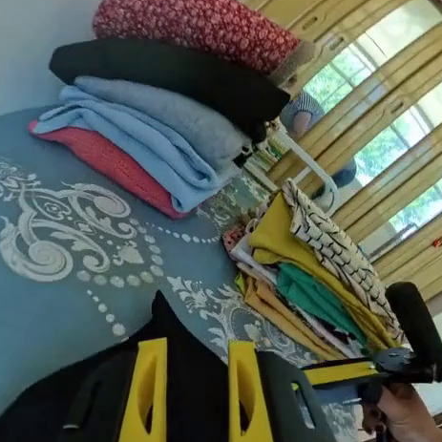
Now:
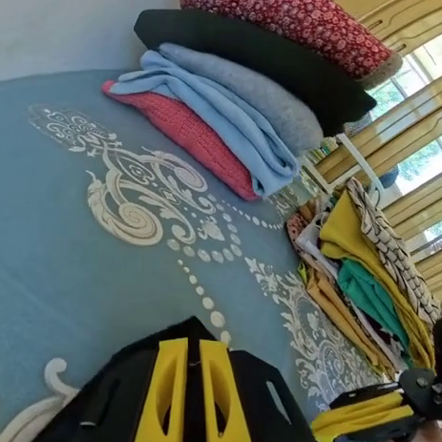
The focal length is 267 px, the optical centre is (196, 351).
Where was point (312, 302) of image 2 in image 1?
[252, 311]
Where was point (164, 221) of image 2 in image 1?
[76, 254]
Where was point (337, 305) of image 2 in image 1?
[281, 311]
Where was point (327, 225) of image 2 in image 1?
[257, 231]
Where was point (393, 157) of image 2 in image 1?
[346, 152]
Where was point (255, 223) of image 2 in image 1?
[185, 240]
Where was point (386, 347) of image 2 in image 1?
[344, 348]
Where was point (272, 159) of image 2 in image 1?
[189, 174]
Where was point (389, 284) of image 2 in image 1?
[331, 281]
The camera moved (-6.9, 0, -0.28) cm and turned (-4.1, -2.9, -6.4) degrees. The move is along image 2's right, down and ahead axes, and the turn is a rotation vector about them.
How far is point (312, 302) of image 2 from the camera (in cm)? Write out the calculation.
Same point in image 1: (252, 311)
Lens distortion: too large to triangulate
Depth: about 39.2 cm
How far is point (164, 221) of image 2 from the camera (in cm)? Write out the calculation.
Same point in image 1: (76, 254)
Lens distortion: too large to triangulate
Depth: about 25.9 cm
